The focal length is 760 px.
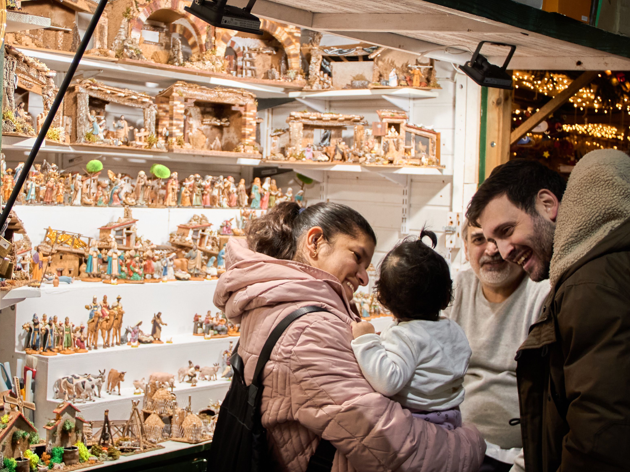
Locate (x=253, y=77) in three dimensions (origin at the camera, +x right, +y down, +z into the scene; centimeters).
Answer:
(-39, -102, 483)

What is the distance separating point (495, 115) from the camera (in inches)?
197

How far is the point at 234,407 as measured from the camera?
1.99m

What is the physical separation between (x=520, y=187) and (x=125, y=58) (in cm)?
276

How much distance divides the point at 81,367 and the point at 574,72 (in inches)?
184

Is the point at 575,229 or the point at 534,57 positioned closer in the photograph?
the point at 575,229

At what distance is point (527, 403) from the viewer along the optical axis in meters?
1.86

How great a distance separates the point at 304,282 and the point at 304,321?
4.7 inches

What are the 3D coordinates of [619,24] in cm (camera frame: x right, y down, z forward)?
(148, -104, 381)

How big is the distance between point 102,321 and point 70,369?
318mm

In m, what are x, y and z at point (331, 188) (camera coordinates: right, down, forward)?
(0.12, -0.36, 5.73)

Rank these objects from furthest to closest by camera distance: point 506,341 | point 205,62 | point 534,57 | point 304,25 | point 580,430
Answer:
point 205,62
point 534,57
point 304,25
point 506,341
point 580,430

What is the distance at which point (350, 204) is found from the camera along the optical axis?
5.59m

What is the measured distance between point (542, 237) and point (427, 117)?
3.34 meters

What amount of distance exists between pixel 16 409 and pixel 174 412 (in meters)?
0.77

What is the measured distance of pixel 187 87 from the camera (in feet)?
14.6

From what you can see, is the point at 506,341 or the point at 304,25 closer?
the point at 506,341

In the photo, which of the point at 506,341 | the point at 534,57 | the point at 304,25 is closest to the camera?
the point at 506,341

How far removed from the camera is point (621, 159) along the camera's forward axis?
1778 millimetres

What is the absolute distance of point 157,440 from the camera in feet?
10.8

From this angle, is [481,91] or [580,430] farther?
[481,91]

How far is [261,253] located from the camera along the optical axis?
2.19 m

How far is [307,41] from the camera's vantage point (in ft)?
17.1
